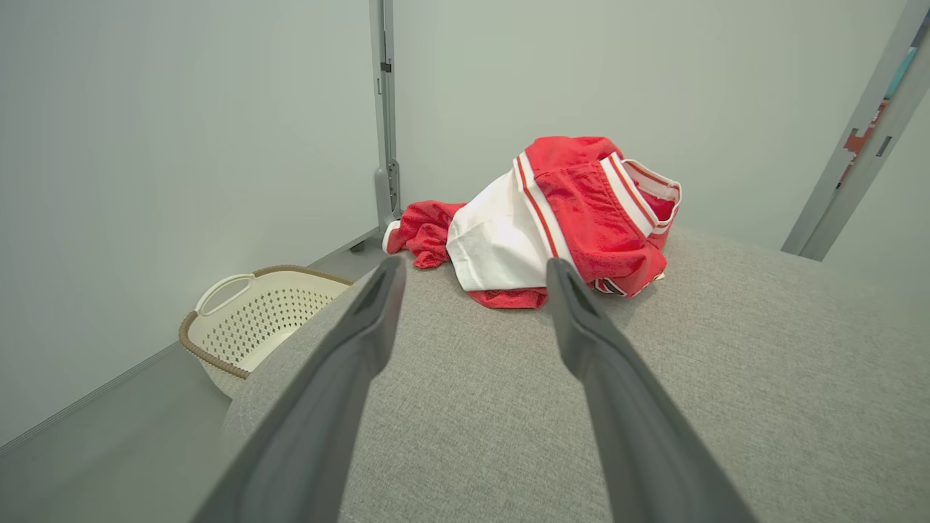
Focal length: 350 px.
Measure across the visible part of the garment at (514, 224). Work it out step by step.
Actual size ≈ 32.9 cm
Opposite edges: (384, 240), (678, 206)
Apparent size = sqrt((678 - 384)^2 + (240 - 206)^2) = 296 px
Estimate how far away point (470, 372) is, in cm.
25.5
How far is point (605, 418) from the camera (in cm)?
6.6
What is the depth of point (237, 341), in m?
0.657
